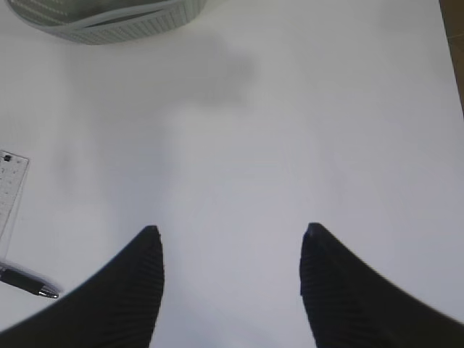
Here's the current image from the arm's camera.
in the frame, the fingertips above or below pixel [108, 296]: above
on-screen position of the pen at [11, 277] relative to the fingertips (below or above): below
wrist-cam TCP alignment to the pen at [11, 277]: left by 199 mm; down by 163 mm
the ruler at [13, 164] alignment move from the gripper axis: left by 198 mm; down by 69 mm
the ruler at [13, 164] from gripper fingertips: 296 mm
